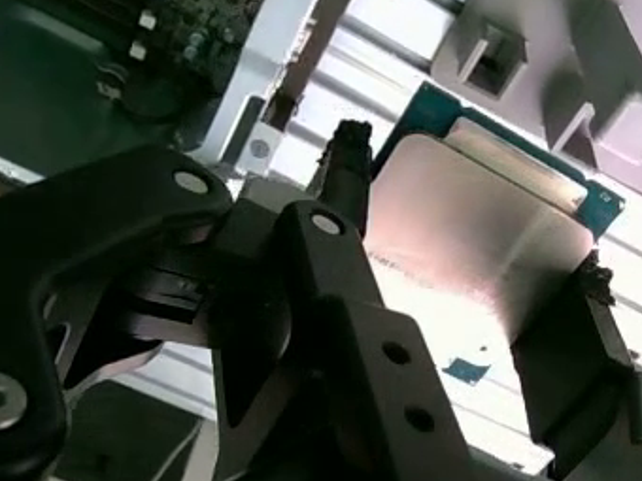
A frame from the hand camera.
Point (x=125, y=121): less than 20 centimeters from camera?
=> no
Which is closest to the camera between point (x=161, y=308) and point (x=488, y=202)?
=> point (x=161, y=308)
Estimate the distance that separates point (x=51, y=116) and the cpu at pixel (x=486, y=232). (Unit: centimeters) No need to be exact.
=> 31
